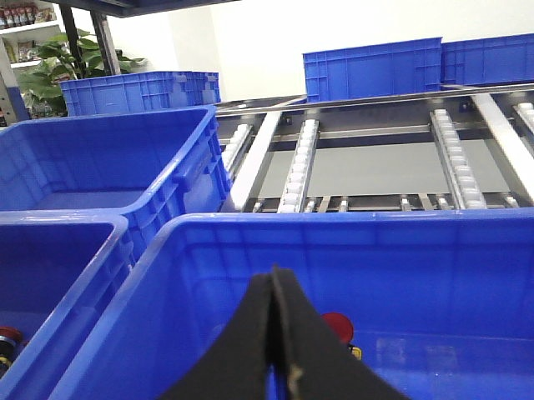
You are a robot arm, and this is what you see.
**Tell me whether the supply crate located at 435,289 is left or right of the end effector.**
Right.

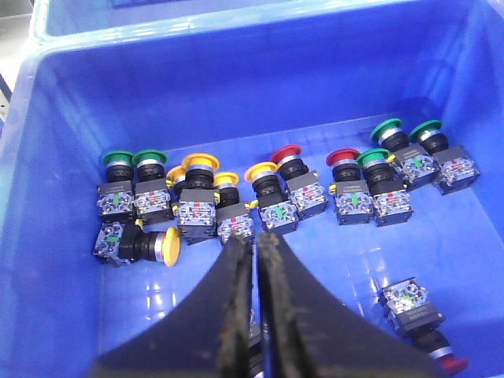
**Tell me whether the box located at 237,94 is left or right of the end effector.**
Left.

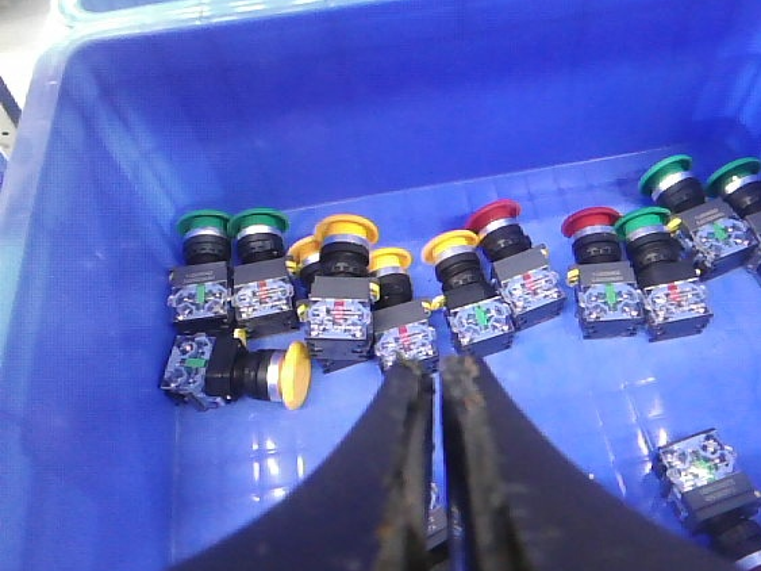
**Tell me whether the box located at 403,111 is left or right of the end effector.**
Left.

